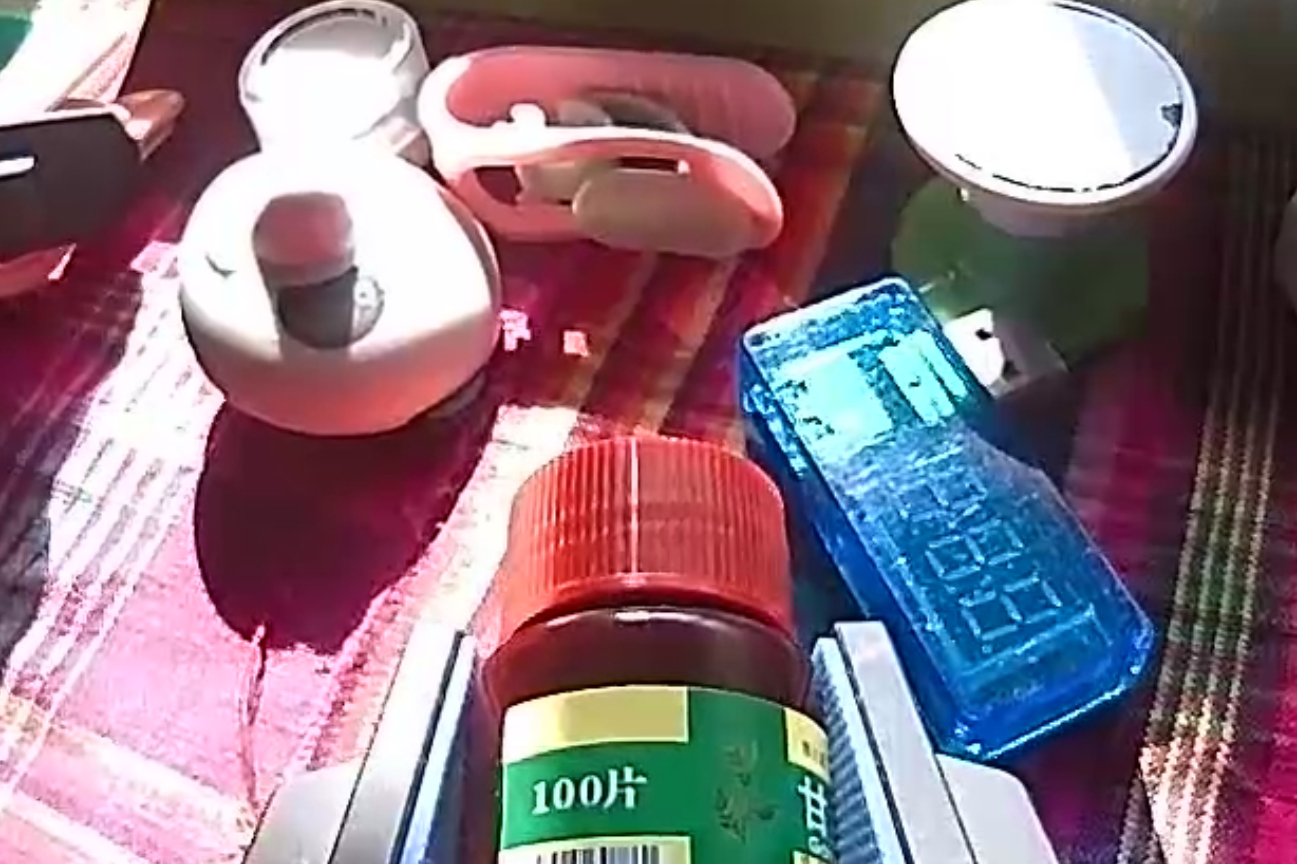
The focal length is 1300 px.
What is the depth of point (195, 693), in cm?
13.7
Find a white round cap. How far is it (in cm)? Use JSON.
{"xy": [1048, 108], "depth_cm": 13.5}
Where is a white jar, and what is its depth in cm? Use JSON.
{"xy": [330, 70], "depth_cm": 18.0}
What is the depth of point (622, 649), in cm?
10.2
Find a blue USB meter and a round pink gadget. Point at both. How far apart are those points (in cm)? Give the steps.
Blue USB meter: pixel (934, 524), depth ~ 12.4 cm
Round pink gadget: pixel (330, 298), depth ~ 14.8 cm
Difference across the image ~ 6.8 cm
Depth difference = 14.8 - 12.4 = 2.4 cm
Straight-line distance = sqrt(difference across the image**2 + depth difference**2) = sqrt(6.8**2 + 2.4**2) = 7.2 cm
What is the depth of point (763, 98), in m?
0.168
